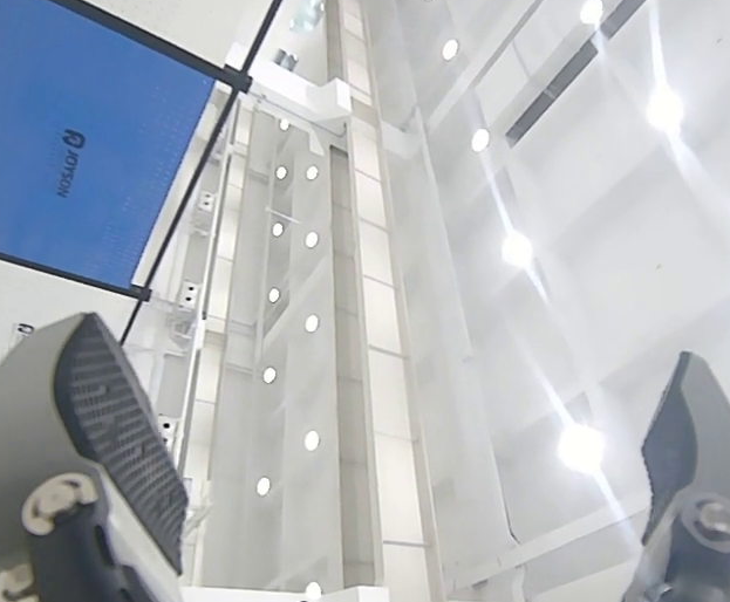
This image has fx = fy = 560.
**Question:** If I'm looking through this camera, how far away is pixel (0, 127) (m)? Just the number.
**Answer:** 2.481

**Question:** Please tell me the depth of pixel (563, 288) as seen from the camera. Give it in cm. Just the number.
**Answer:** 791.1

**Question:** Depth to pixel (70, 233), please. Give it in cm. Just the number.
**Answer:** 294.4

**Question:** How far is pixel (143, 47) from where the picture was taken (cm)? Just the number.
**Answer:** 226.1

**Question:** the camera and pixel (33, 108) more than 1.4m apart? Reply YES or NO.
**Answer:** YES

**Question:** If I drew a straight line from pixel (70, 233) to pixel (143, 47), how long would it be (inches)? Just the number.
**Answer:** 44.9

